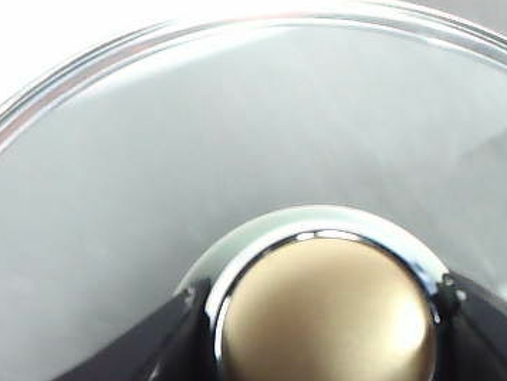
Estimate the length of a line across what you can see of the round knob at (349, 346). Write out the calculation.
Physical size ≈ 3.5 cm
Edges: (222, 346), (435, 346)
Size in the image = 435 − 222 = 213 px
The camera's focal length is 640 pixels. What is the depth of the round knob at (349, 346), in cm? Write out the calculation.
Depth = focal length × physical size ÷ size in the image = 640 × 3.5 ÷ 213 = 10.5 cm
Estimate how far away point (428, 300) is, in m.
0.113
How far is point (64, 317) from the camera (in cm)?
52.4
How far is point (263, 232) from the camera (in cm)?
11.9
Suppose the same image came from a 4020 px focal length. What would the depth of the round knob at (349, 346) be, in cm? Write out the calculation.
Depth = focal length × physical size ÷ size in the image = 4020 × 3.5 ÷ 213 = 66.1 cm
